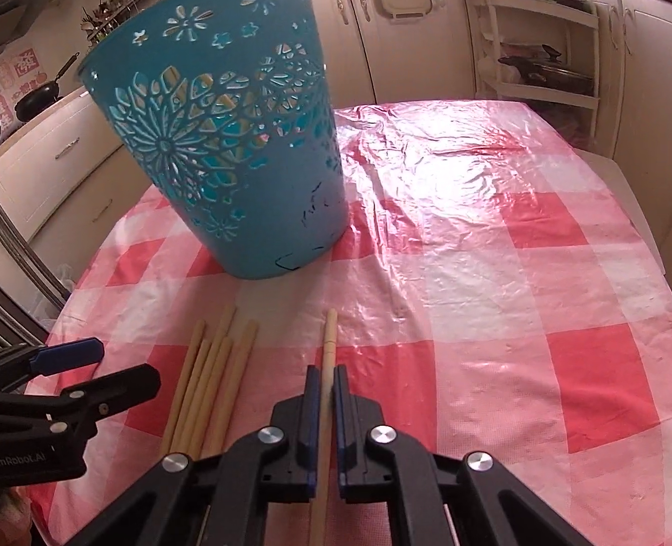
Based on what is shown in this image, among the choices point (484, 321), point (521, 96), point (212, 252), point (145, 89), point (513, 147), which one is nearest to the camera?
point (145, 89)

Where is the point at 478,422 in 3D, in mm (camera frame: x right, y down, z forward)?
(56, 56, 99)

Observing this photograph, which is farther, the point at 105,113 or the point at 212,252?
the point at 212,252

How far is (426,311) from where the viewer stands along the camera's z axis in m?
0.141

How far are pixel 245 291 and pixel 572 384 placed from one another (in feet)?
0.593

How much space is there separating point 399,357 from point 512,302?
0.063 metres

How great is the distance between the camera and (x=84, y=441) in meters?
0.070

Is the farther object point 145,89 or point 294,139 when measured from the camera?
point 294,139

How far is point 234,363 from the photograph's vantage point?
0.144 metres

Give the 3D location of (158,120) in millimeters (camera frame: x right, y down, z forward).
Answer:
(-72, -65, 100)

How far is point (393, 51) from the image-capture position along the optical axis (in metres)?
0.826

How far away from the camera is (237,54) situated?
0.091 m

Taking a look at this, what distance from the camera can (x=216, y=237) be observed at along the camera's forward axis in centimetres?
16.0

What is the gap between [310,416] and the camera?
0.087 m

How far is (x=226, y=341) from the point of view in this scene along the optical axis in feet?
0.505

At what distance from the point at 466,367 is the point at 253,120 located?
0.136 meters

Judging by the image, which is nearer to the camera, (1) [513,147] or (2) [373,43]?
(1) [513,147]

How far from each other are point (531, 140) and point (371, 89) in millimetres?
901

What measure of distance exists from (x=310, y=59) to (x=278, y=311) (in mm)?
131

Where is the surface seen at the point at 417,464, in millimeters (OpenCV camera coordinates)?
(21, 47, 63)

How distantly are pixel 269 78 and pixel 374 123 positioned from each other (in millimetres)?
234

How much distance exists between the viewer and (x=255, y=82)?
10.3 cm

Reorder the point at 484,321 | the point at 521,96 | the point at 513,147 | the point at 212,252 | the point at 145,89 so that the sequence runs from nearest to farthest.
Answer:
the point at 145,89
the point at 484,321
the point at 212,252
the point at 513,147
the point at 521,96
